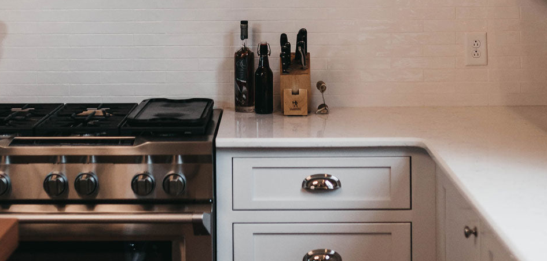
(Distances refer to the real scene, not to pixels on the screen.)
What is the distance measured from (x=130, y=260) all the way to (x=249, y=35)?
106 centimetres

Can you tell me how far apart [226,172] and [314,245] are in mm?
381

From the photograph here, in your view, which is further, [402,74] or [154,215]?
[402,74]

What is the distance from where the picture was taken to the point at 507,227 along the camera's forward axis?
147cm

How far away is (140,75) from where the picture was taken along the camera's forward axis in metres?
2.95

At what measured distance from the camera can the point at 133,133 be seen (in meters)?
2.40

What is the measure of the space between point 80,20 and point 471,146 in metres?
1.63

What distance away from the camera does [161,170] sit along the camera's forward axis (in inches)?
91.1

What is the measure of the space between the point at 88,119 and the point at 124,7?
60 cm

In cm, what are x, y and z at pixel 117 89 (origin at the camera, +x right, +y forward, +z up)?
(-64, 296, 17)

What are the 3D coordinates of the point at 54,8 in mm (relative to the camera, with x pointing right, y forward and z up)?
(-891, 2912, 495)

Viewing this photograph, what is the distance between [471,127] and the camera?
2.57m

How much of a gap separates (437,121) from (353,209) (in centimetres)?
51

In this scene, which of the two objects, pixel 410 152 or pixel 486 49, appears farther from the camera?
pixel 486 49

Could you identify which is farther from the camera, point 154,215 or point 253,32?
point 253,32

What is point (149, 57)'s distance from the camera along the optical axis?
116 inches

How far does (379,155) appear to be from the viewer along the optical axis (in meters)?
2.40

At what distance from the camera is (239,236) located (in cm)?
244

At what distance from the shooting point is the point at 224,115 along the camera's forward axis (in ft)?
9.17

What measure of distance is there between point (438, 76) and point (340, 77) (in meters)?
0.40

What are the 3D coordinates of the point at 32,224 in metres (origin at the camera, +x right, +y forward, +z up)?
(-0.76, 2.28, -0.30)
